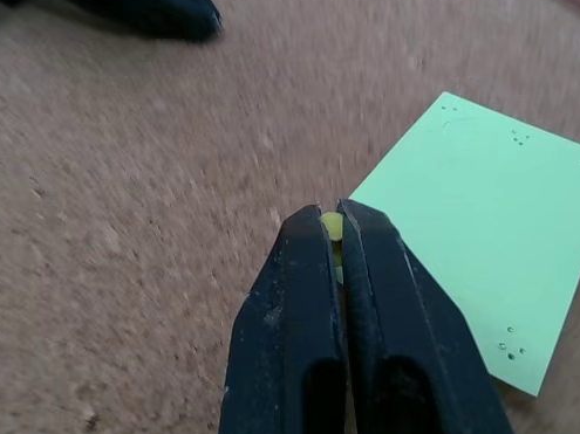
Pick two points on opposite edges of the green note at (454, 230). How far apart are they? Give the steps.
True span ≈ 5.8 cm
Opposite edges: (356, 192), (579, 278)
Apparent span = sqrt((579 - 356)^2 + (278 - 192)^2) = 239 px
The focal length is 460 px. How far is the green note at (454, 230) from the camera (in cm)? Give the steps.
Distance from the camera = focal length * true span / apparent span = 460 * 5.8 / 239 = 11.2 cm
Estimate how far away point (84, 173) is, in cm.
12.8
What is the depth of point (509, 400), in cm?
9.5
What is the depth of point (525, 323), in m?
0.103
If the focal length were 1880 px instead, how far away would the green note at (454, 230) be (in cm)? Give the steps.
Distance from the camera = focal length * true span / apparent span = 1880 * 5.8 / 239 = 45.6 cm
